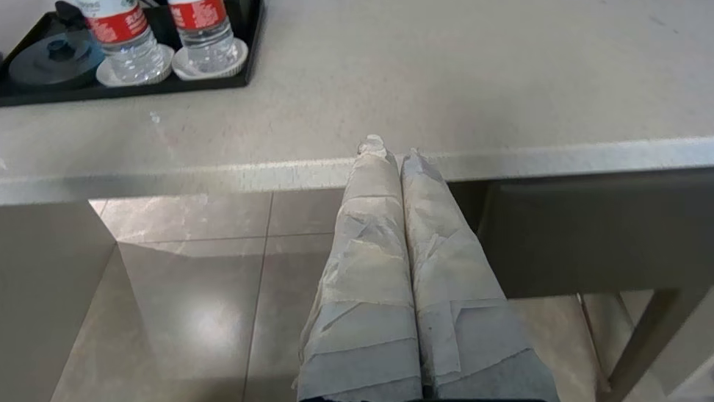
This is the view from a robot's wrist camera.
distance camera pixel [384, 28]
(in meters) Roughly 0.626m.
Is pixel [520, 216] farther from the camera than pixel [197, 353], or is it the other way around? Pixel [197, 353].
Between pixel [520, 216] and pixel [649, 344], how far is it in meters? Roughly 0.579m.
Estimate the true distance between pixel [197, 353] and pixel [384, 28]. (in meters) Roughly 0.978m.
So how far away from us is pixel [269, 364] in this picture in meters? Roughly 1.194m.
